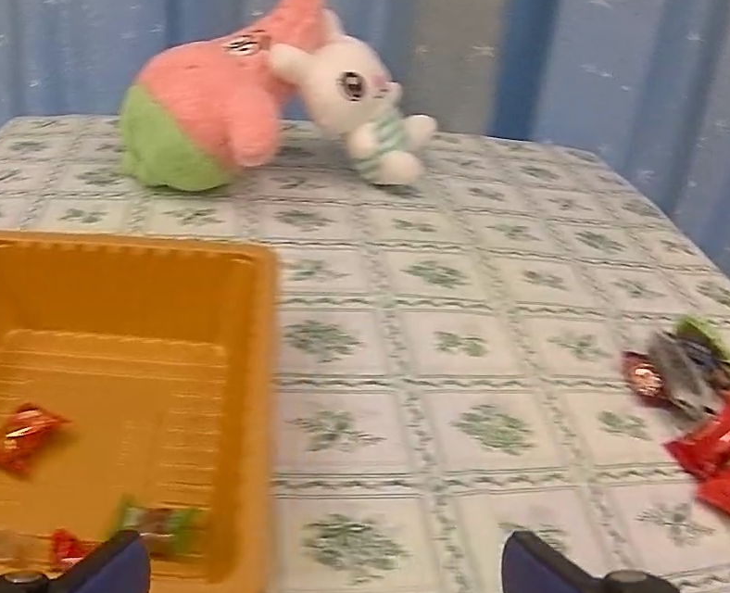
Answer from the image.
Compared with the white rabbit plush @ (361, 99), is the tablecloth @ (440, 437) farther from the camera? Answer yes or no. No
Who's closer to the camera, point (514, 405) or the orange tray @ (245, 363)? orange tray @ (245, 363)
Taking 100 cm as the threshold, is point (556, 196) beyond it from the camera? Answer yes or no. No
